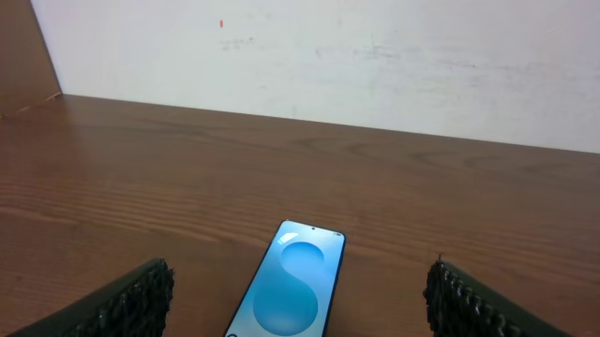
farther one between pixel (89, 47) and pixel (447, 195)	Pixel (89, 47).
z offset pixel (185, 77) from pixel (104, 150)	13.9 cm.
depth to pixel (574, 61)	52.7 cm.
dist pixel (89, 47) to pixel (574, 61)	89.9 cm.
